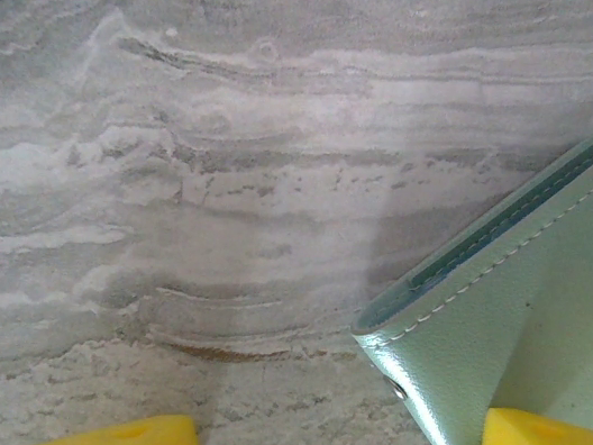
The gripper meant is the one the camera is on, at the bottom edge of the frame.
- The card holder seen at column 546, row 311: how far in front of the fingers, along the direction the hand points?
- 6 mm
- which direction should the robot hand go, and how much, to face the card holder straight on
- 42 mm right; 26 mm up
